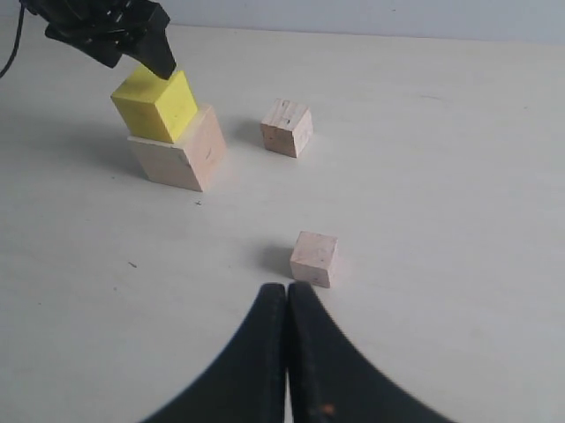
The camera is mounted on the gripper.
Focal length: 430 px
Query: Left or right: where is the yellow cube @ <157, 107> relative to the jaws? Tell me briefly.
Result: Measured against the claw, the yellow cube @ <157, 107> lies left.
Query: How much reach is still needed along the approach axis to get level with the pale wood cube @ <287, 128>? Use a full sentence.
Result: In the gripper's forward direction, the gap from the tips to the pale wood cube @ <287, 128> measures 16.9 inches.
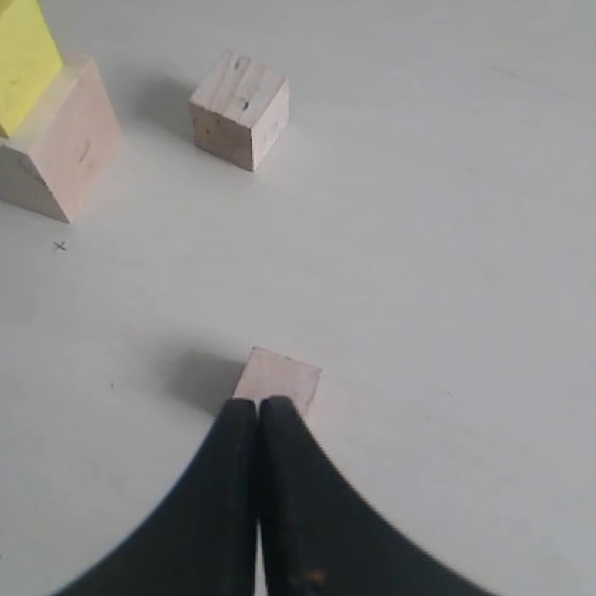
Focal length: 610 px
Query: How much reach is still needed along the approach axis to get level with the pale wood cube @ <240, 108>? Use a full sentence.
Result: In the gripper's forward direction, the gap from the tips to the pale wood cube @ <240, 108> measures 11.8 inches.
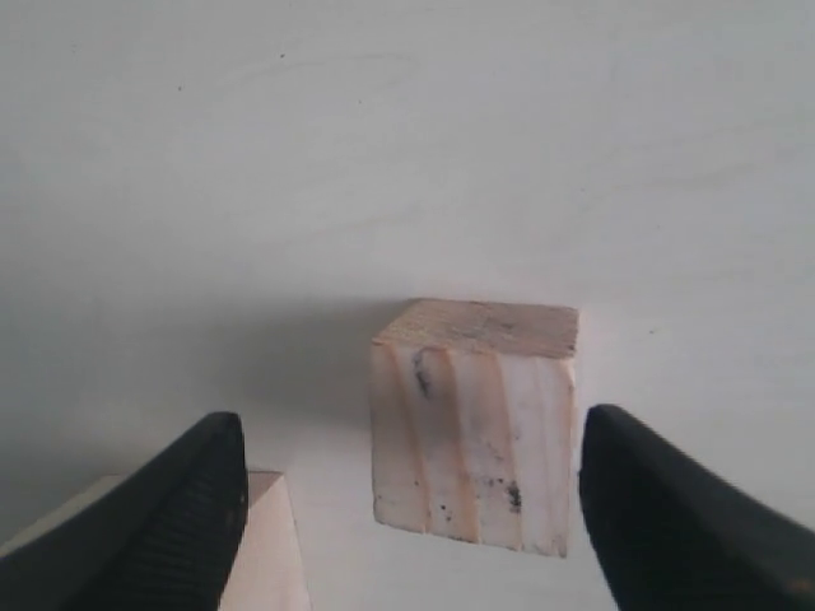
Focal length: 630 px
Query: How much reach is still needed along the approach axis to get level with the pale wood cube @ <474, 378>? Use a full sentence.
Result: In the gripper's forward direction, the gap from the tips to the pale wood cube @ <474, 378> measures 1.2 inches.
